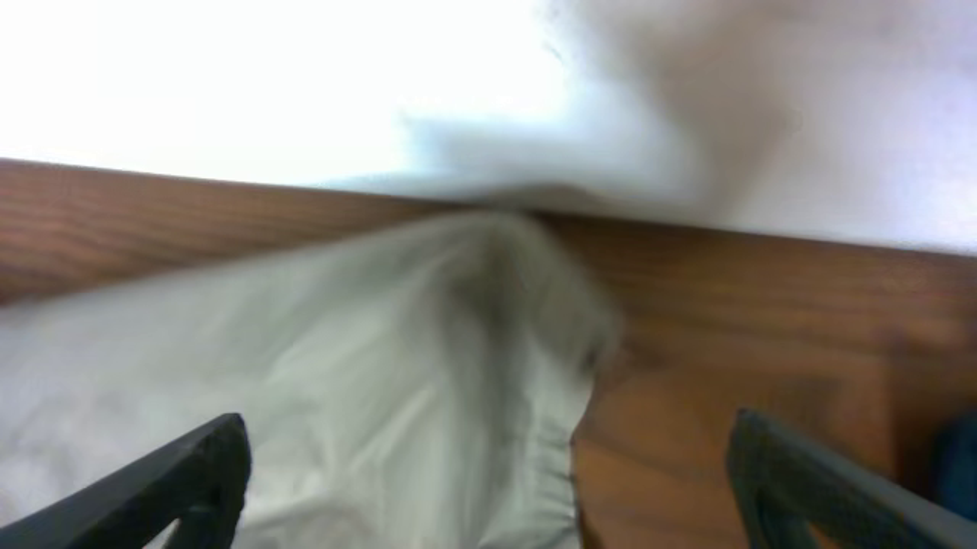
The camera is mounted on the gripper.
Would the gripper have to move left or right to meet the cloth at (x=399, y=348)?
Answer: Looks like left.
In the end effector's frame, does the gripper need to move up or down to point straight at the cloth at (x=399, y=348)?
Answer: Shift down.
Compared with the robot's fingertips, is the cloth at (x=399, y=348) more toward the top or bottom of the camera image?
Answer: The cloth at (x=399, y=348) is nearer the top of the camera image than the robot's fingertips.
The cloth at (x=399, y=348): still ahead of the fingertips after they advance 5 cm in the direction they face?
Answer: yes
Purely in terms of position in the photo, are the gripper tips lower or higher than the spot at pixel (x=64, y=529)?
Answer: In the photo, the gripper tips appear higher than the spot at pixel (x=64, y=529).
